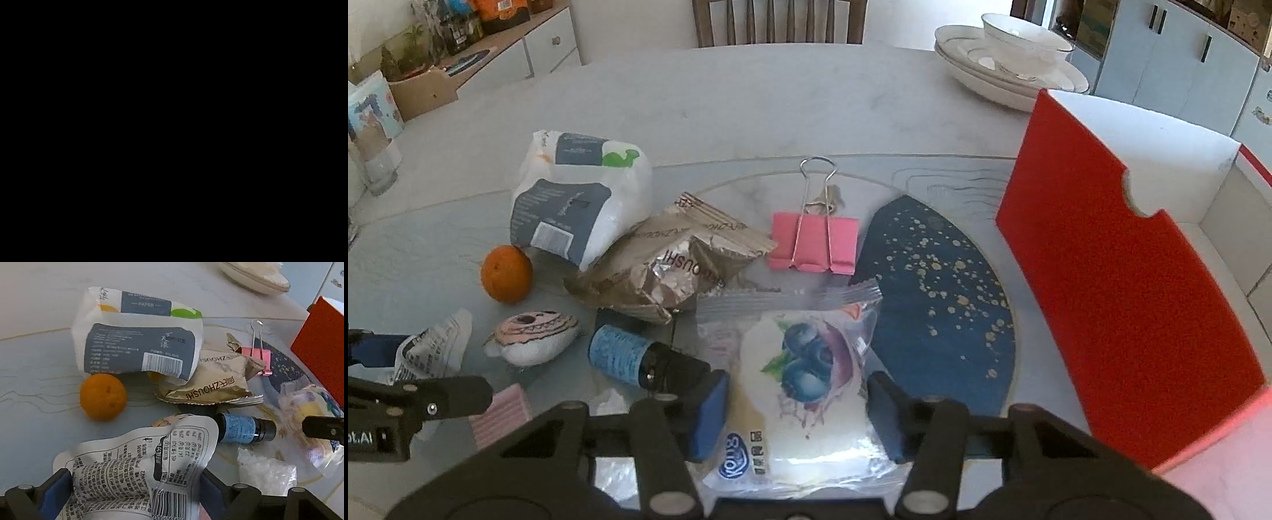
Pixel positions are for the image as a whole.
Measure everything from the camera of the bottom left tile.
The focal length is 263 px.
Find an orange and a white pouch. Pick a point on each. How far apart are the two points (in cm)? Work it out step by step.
Orange: pixel (103, 396), depth ≈ 19.0 cm
White pouch: pixel (136, 475), depth ≈ 12.0 cm
Gap across the image ≈ 4.6 cm
Depth gap = 19.0 − 12.0 = 7.0 cm
Distance = √(gap across the image² + depth gap²) = √(4.6² + 7.0²) = 8.4 cm
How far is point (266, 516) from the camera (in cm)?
8.1
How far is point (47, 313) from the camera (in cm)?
29.8
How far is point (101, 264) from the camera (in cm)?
43.0
